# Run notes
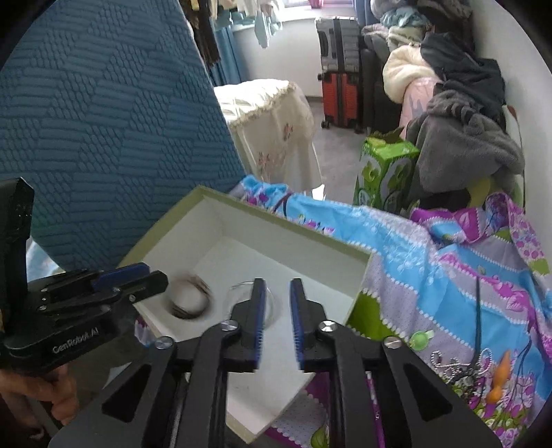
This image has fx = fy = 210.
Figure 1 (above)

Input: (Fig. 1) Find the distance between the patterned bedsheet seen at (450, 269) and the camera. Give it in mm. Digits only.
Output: 236
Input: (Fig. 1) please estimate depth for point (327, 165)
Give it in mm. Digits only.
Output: 1150
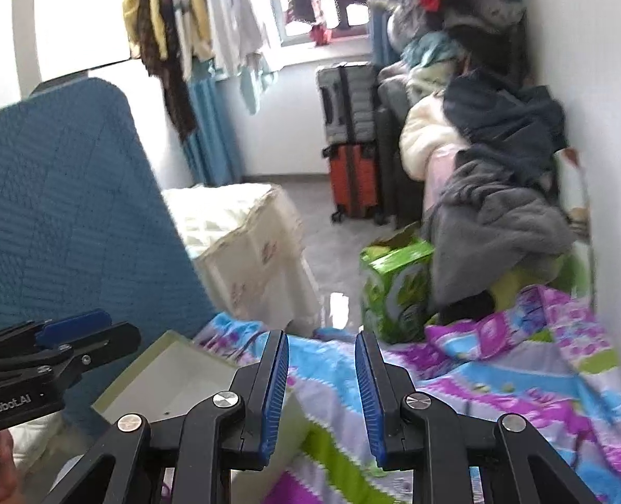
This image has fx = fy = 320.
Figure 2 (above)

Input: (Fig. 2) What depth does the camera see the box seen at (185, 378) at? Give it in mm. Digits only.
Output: 477
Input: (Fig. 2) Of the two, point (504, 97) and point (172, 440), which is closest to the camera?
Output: point (172, 440)
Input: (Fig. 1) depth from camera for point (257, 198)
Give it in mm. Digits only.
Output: 386
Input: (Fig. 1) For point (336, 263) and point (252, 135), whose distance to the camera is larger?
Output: point (252, 135)
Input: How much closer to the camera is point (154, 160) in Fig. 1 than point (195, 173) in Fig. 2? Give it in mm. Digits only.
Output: 2141
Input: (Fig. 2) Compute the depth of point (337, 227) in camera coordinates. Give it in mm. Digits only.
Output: 1735
